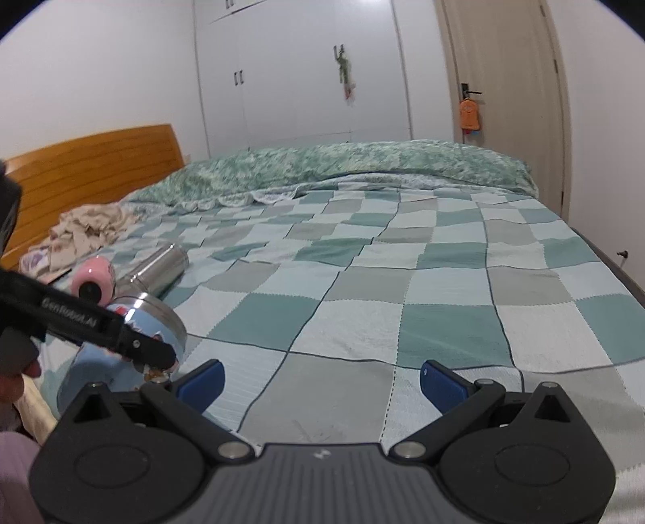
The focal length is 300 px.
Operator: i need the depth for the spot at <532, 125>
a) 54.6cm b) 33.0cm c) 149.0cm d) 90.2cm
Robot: c) 149.0cm
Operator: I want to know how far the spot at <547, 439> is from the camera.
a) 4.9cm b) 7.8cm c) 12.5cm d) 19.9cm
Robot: a) 4.9cm
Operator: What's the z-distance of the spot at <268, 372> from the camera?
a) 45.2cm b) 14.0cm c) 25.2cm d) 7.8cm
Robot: c) 25.2cm
